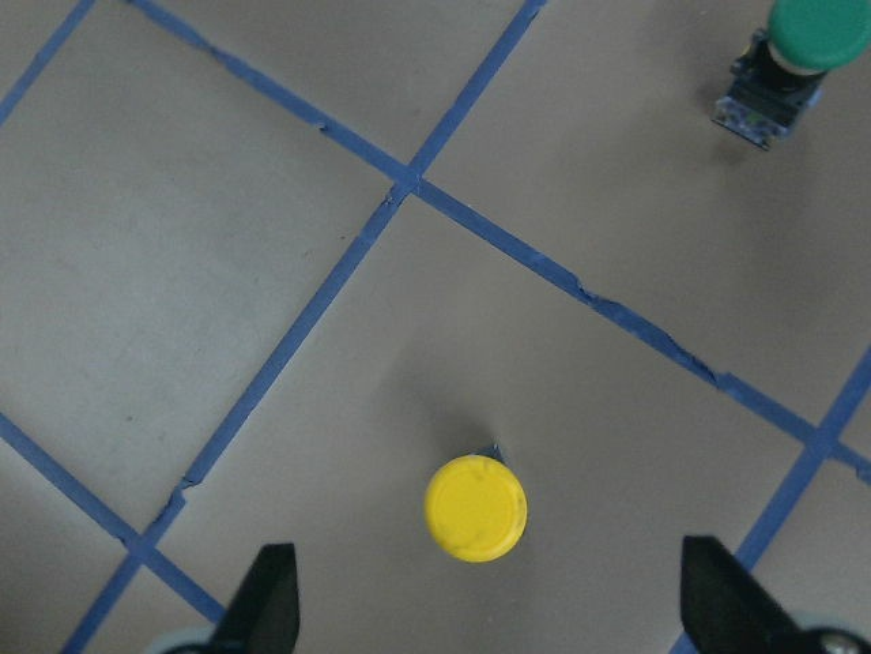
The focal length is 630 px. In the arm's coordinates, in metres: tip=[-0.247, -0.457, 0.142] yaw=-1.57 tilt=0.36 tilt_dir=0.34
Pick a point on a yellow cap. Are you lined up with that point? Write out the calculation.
Yellow cap: at (477, 497)
Going straight down, the gripper lands at: (499, 529)
Gap right in the image ≈ -0.007 m
Gap up in the image ≈ 0.012 m
Image right, in the arm's axes = (cos(yaw), sin(yaw)) = (cos(-1.57), sin(-1.57)) = (0.001, -1.000)
Image up, in the arm's axes = (-sin(yaw), cos(yaw)) = (1.000, 0.001)
Move = gap right * image right + gap up * image up = -0.007 * (0.001, -1.000) + 0.012 * (1.000, 0.001) = (0.012, 0.007) m
Target = tip + move = (-0.247, -0.457) + (0.012, 0.007) = (-0.235, -0.450) m
Distance to move = sqrt(0.012^2 + 0.007^2) = 0.014 m
Lined up (within 0.02 m)? 0.014 < 0.02, so yes
